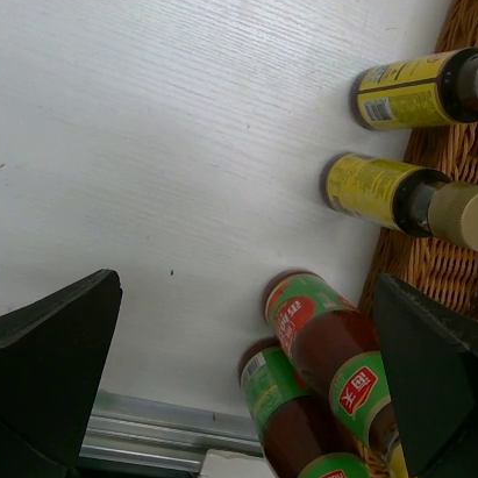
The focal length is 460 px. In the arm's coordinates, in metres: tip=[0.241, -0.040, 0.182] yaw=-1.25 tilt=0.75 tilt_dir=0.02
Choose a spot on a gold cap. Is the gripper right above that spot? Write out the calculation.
Gold cap: pixel (471, 215)
Going straight down, the gripper lands at: (188, 212)
Gap right in the picture ≈ 0.101 m
Gap up in the picture ≈ 0.016 m
Picture right, in the arm's axes = (cos(yaw), sin(yaw)) = (cos(-1.25), sin(-1.25)) = (0.315, -0.949)
Picture up, in the arm's axes = (-sin(yaw), cos(yaw)) = (0.949, 0.315)
Move = gap right · picture right + gap up · picture up = 0.101 · (0.315, -0.949) + 0.016 · (0.949, 0.315) = (0.047, -0.091) m
New position = tip + move = (0.241, -0.040) + (0.047, -0.091) = (0.288, -0.131) m
Length of the move = √(0.047² + (-0.091)²) = 0.102 m
Lined up (within 0.02 m)? 0.102 ≥ 0.02, so no
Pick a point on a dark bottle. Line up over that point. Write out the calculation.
Dark bottle: pixel (458, 86)
Going straight down, the gripper lands at: (188, 212)
Gap right in the picture ≈ 0.120 m
Gap up in the picture ≈ 0.073 m
Picture right, in the arm's axes = (cos(yaw), sin(yaw)) = (cos(-1.25), sin(-1.25)) = (0.315, -0.949)
Picture up, in the arm's axes = (-sin(yaw), cos(yaw)) = (0.949, 0.315)
Move = gap right · picture right + gap up · picture up = 0.120 · (0.315, -0.949) + 0.073 · (0.949, 0.315) = (0.107, -0.091) m
New position = tip + move = (0.241, -0.040) + (0.107, -0.091) = (0.348, -0.131) m
Length of the move = √(0.107² + (-0.091)²) = 0.140 m
Already lined up (within 0.02 m)? 0.140 ≥ 0.02, so no
